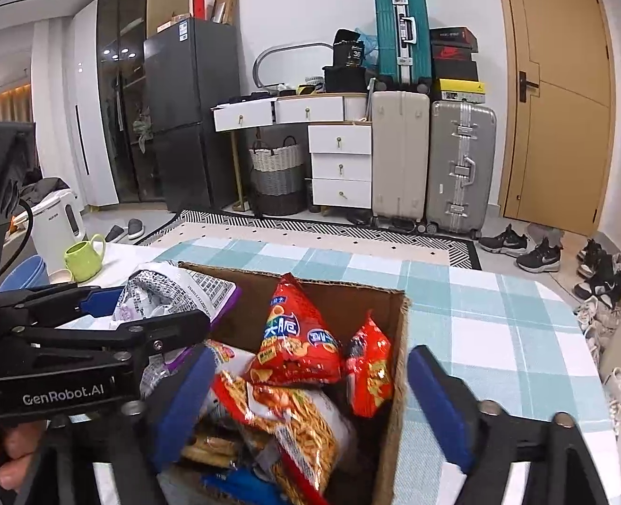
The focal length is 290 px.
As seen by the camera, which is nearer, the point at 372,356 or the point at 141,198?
the point at 372,356

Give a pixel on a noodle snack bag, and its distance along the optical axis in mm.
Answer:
(298, 438), 105 mm

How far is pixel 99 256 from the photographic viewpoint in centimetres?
64.6

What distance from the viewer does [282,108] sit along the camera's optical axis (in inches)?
58.62

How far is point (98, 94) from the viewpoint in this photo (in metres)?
1.857

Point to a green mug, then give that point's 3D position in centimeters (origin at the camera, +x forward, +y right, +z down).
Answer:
(82,253), at (57.7, -58.6, -1.0)

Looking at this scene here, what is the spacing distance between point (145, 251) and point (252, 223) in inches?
42.99

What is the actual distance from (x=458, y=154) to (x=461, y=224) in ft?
1.227

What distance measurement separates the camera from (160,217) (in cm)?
207.7

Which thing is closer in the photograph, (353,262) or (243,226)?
(353,262)

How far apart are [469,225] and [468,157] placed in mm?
372

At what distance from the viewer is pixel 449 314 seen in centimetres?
29.9

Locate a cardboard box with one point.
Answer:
(396, 372)

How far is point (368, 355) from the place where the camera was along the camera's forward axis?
150mm

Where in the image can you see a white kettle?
(59, 218)

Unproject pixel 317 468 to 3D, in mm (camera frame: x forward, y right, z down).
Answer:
(96, 3, 89)

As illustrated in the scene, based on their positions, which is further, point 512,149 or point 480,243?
point 512,149

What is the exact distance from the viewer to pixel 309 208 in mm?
1849

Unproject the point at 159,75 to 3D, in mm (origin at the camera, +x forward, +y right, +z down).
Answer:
(1576, -1066, -1281)

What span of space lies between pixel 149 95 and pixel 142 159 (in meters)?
0.613

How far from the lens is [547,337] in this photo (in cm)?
24.2
